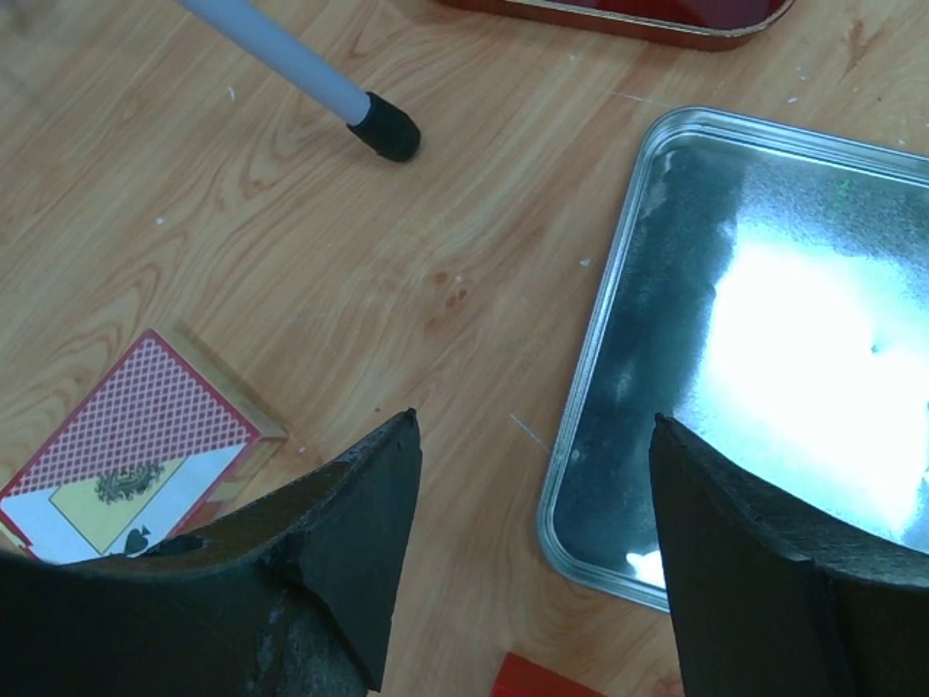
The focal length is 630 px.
- Nudging the card pack at 116,472 sideways with fingers on its left side in the camera's view: away from the gripper or toward the gripper? Format: JSON
- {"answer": "toward the gripper"}
- Sideways bump of the card pack at 116,472 with the gripper: leading edge is left or right, camera view? Format: JSON
- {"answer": "left"}
